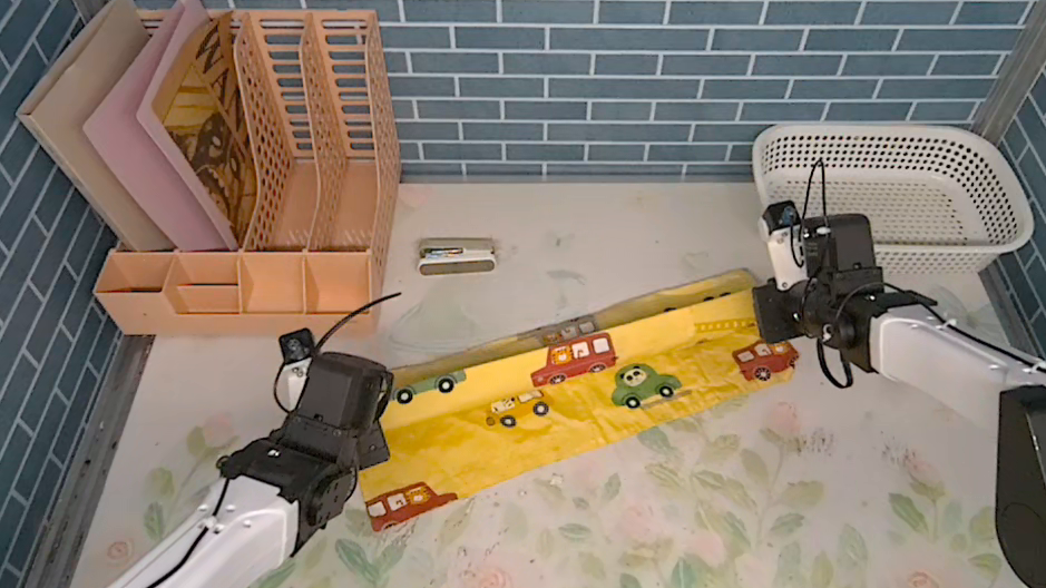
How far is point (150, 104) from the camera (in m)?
0.894
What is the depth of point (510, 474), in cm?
93.9
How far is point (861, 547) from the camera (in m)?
0.890
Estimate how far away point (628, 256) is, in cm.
115.3
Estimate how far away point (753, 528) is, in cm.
89.8
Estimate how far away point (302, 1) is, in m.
1.041
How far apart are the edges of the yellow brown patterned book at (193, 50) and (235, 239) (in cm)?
23.7
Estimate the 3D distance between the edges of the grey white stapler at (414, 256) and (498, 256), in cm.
11.3
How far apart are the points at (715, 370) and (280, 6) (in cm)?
71.9
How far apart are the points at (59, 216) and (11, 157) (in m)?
0.109
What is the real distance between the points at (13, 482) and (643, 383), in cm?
70.7
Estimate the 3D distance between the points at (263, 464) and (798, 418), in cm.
63.8
